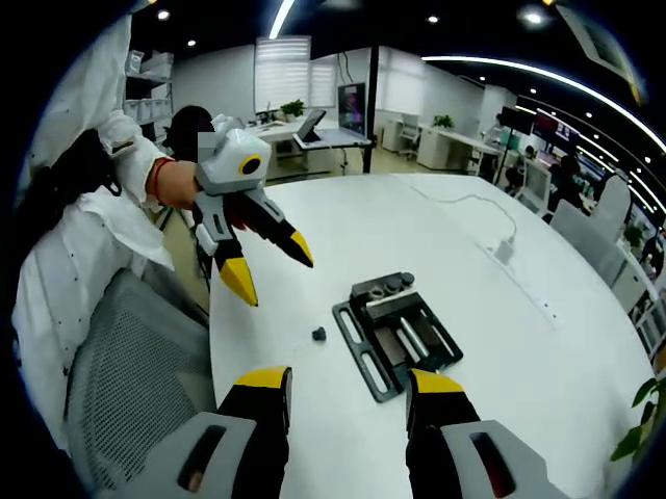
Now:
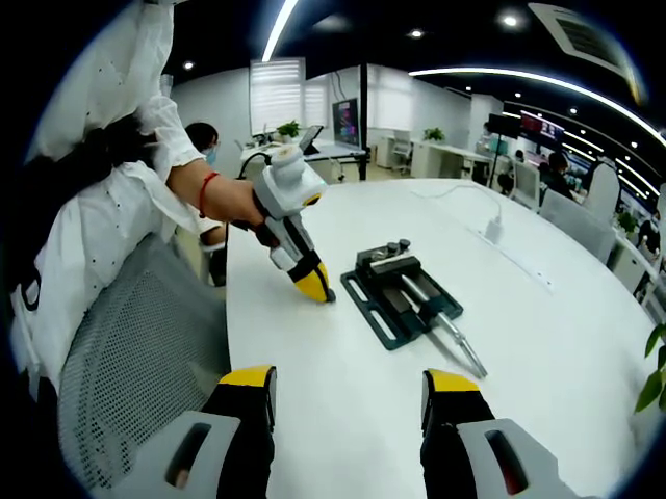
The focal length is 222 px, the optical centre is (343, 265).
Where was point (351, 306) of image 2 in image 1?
[342, 345]
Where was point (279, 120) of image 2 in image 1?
[283, 98]
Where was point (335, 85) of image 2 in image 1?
[342, 67]
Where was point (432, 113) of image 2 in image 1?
[443, 100]
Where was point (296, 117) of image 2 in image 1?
[301, 96]
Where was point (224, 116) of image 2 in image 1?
[227, 93]
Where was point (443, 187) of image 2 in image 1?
[452, 187]
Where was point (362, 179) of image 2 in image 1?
[366, 171]
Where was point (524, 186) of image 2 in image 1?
[534, 185]
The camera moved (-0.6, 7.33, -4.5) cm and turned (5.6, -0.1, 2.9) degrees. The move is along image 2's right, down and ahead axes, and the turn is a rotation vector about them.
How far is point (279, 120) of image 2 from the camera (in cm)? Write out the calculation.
Same point in image 1: (283, 98)
Lens distortion: too large to triangulate
Estimated depth ≈ 345.6 cm
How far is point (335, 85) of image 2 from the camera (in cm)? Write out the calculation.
Same point in image 1: (342, 67)
Lens distortion: too large to triangulate
Estimated depth ≈ 339.9 cm
